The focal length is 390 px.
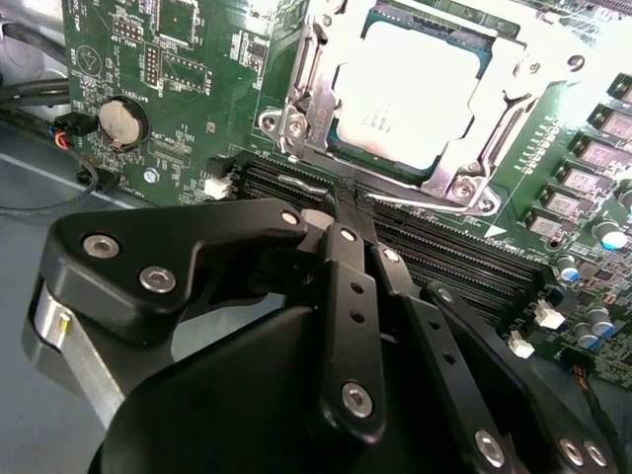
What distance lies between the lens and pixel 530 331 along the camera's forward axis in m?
0.162

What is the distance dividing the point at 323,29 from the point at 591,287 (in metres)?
0.149

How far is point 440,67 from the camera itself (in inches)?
5.07

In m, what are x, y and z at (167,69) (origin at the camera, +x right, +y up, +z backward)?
(-0.061, 0.068, -0.161)

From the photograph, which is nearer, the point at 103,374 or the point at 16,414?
the point at 103,374

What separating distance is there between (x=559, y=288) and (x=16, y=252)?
0.712 feet

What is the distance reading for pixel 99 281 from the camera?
0.215 ft

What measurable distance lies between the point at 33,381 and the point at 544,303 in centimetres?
18.7

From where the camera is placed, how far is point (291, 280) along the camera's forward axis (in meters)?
0.112

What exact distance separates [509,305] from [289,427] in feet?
0.470

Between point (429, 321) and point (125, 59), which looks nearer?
point (429, 321)

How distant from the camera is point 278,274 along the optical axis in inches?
4.33

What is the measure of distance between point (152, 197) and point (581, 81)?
7.34 inches

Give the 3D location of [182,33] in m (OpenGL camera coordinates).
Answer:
(-0.052, 0.079, -0.152)

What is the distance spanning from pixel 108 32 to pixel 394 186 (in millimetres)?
134

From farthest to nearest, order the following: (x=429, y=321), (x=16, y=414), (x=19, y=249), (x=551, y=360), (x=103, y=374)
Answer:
(x=551, y=360) > (x=19, y=249) > (x=16, y=414) > (x=429, y=321) > (x=103, y=374)

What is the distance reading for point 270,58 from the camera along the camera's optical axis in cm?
14.8

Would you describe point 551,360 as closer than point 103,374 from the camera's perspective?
No

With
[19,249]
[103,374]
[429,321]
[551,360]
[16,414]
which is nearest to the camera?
[103,374]

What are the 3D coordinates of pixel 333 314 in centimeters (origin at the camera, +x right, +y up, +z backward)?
(0.4, -1.6, -7.9)

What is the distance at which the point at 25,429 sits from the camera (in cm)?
11.2

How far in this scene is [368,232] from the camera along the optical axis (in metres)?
0.133

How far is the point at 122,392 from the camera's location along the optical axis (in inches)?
2.44
